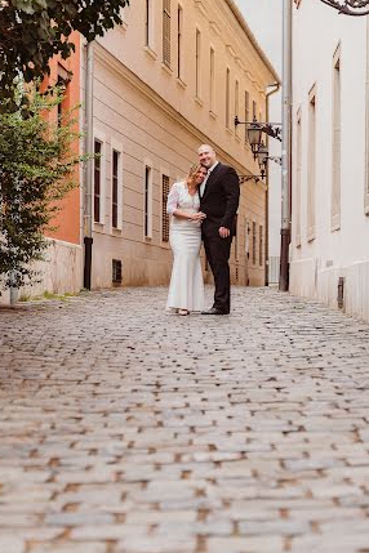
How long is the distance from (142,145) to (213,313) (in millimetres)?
13564

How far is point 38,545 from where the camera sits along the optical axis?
3.55 m

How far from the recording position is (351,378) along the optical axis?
729 cm

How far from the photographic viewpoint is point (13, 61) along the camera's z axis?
358 inches

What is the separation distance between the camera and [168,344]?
381 inches

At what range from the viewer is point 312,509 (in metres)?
3.94

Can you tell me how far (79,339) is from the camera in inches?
393

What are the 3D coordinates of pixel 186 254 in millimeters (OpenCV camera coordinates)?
(21, -233, 13811)

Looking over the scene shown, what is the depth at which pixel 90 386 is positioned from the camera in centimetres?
701

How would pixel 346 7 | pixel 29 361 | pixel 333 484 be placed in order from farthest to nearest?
pixel 346 7 > pixel 29 361 > pixel 333 484

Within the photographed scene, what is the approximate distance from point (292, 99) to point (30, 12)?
16.5m

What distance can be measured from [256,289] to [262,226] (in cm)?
2266

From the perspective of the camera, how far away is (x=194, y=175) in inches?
538

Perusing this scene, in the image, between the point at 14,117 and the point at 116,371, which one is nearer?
the point at 116,371

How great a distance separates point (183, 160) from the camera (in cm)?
3198

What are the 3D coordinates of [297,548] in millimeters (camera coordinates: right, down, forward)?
(299, 721, 3462)

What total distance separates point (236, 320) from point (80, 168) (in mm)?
9261

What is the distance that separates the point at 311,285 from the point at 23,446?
45.7ft

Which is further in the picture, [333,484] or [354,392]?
[354,392]

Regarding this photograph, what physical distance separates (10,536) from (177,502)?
2.10 ft

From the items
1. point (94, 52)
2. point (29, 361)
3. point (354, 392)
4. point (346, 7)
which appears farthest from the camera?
point (94, 52)

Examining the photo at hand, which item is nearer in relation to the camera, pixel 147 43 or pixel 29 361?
pixel 29 361

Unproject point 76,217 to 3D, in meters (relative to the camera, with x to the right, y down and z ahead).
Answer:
(-1.75, -0.96, 21.11)
